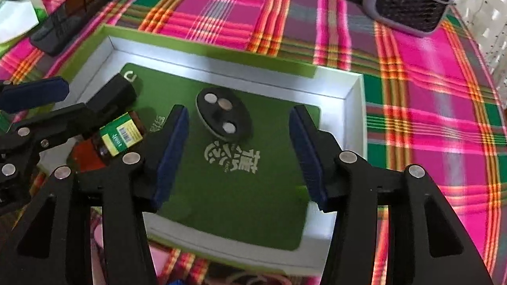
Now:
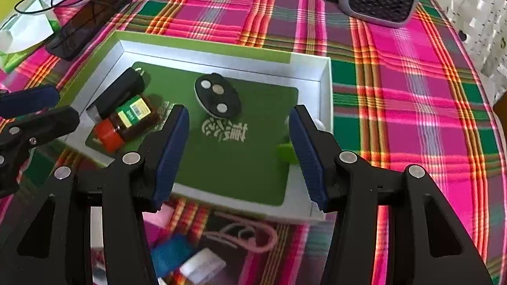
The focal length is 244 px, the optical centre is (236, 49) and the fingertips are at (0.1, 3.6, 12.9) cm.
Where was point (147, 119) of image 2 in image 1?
[137, 144]
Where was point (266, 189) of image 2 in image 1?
[279, 231]
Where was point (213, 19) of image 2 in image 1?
[220, 14]
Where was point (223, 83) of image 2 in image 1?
[231, 98]
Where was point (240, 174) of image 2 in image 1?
[249, 213]
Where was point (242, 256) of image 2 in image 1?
out of view
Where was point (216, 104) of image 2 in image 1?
[222, 123]
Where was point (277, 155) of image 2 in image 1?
[293, 191]
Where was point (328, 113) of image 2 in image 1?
[359, 141]
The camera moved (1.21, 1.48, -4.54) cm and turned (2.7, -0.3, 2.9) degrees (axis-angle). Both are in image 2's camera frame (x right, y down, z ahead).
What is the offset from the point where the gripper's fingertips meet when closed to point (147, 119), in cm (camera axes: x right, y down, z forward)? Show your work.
In image 1: (137, 144)
Lens distortion: too large to triangulate
Depth by eye ≈ 18.6 cm
Right of the camera ≈ -7.4 cm
Down from the camera ≈ 5.8 cm
From the fingertips = (right, down, depth) - fingertips = (-7.4, 5.8, 18.6) - (0.1, 3.6, 12.9) = (-7.5, 2.2, 5.7) cm
Between the fingers? no
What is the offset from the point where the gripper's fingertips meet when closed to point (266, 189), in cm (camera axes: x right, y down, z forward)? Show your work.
In image 1: (279, 231)
Lens distortion: too large to triangulate
Depth by eye ≈ 16.3 cm
Right of the camera ≈ 2.3 cm
Down from the camera ≈ 10.7 cm
From the fingertips = (right, down, depth) - fingertips = (2.3, 10.7, 16.3) - (0.1, 3.6, 12.9) = (2.2, 7.1, 3.4) cm
Between the fingers? no
